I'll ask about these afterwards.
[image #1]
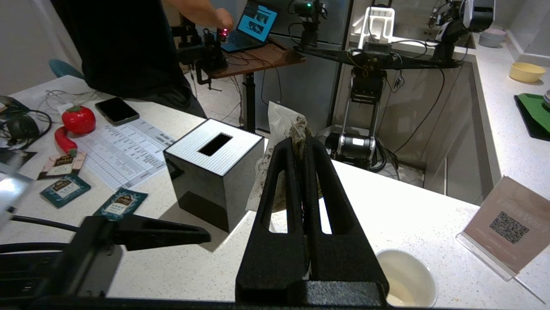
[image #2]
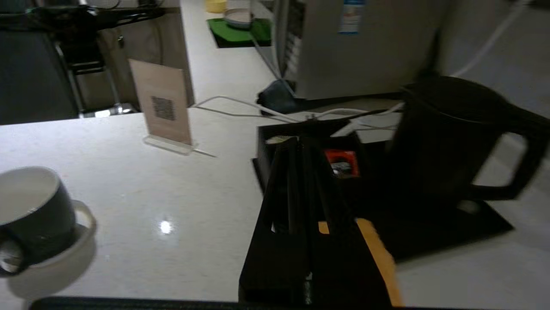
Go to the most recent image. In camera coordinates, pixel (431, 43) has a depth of sixty-one centimetres.
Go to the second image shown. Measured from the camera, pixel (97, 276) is thirty-three centimetres away.
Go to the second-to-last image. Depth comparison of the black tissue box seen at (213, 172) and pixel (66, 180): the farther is pixel (66, 180).
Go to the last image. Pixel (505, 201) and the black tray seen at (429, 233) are seventeen centimetres apart.
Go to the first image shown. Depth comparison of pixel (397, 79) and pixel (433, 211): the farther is pixel (397, 79).
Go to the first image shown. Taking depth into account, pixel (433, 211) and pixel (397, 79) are one hundred eleven centimetres apart.
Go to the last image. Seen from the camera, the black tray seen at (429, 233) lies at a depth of thirty-eight centimetres.
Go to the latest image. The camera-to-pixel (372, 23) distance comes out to fifty-four centimetres.
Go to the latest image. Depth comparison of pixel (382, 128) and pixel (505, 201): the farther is pixel (382, 128).
